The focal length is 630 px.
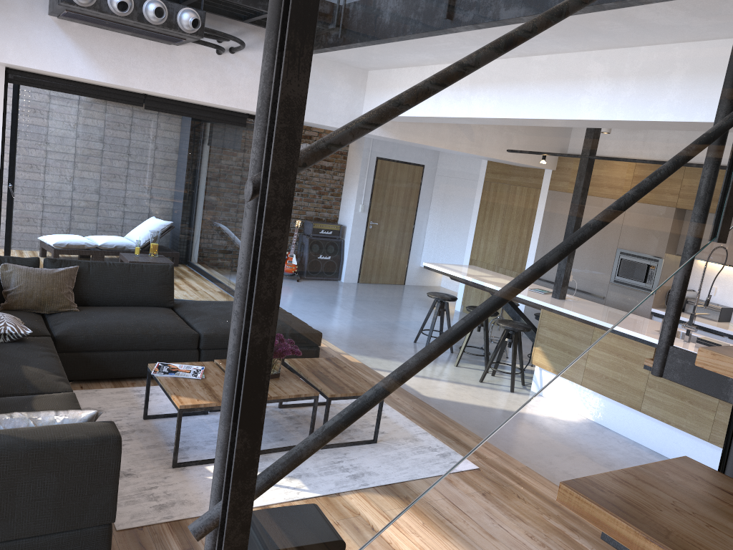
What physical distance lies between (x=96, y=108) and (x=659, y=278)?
6284 mm

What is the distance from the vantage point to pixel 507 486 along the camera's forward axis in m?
3.70

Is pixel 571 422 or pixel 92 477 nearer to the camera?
pixel 92 477

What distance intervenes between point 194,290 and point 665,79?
6.35 metres

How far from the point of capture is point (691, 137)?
94cm

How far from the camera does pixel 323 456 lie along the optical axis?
0.71 m

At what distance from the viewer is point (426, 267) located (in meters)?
0.73

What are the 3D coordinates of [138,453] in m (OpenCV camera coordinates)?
(-1.22, 0.91, 3.41)

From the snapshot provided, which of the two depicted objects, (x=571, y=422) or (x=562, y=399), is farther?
(x=562, y=399)

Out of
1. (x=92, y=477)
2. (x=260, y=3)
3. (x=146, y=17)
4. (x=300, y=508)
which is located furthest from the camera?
(x=260, y=3)

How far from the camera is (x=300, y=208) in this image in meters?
0.63

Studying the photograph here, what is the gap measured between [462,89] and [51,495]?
2204mm

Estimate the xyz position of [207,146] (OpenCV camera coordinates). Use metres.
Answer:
(-1.64, -1.42, 6.52)

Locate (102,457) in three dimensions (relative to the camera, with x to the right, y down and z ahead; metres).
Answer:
(-0.97, 0.63, 2.32)

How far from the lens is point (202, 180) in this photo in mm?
6581

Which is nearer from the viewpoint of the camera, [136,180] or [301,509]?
[301,509]

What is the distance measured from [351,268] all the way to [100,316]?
4273 mm

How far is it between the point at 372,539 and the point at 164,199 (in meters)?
6.22

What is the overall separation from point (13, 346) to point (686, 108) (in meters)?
3.75

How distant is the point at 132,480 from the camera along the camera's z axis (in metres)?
3.14

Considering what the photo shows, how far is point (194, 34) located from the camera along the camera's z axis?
15.8 ft

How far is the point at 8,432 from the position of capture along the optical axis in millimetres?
2222

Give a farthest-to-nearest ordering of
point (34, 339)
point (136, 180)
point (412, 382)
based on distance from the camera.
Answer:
point (136, 180), point (34, 339), point (412, 382)
